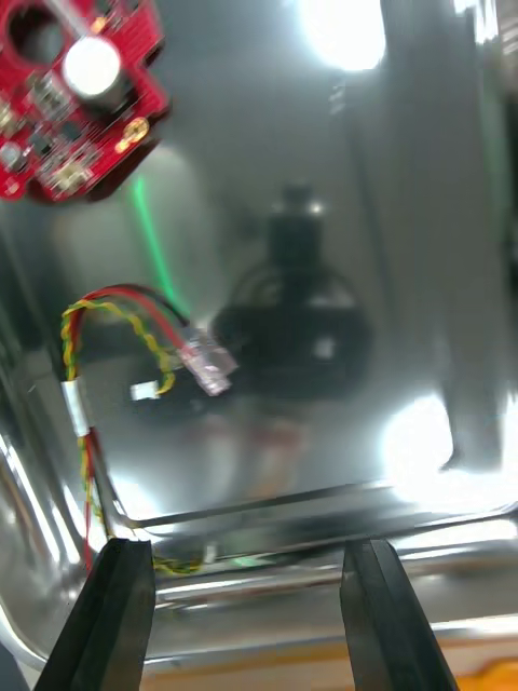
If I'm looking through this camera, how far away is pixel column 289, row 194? 15.1 centimetres
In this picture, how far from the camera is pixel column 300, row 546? 18.9 centimetres
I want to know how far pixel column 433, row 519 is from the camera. 18.0 centimetres
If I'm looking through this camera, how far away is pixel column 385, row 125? 14.2 centimetres
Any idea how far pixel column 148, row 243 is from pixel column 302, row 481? 11.5 centimetres
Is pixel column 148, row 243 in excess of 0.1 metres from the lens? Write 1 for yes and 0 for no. 1
